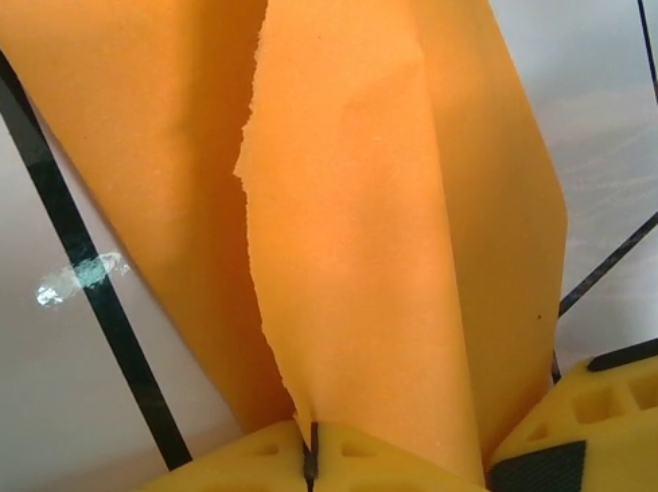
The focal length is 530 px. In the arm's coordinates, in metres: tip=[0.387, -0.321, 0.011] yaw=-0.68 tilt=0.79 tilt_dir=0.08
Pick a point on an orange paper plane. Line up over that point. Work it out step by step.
Orange paper plane: at (373, 198)
Going straight down, the gripper lands at: (299, 444)
Gap right in the picture ≈ 0.007 m
Gap up in the picture ≈ 0.044 m
Picture right, in the arm's axes = (cos(yaw), sin(yaw)) = (cos(-0.68), sin(-0.68)) = (0.778, -0.629)
Picture up, in the arm's axes = (-sin(yaw), cos(yaw)) = (0.629, 0.778)
Move = gap right * picture right + gap up * picture up = 0.007 * (0.778, -0.629) + 0.044 * (0.629, 0.778) = (0.033, 0.030) m
New position = tip + move = (0.387, -0.321) + (0.033, 0.030) = (0.420, -0.291) m
Length of the move = sqrt(0.033^2 + 0.030^2) = 0.045 m
Lined up to begin with (within 0.02 m)? 0.045 >= 0.02, so no
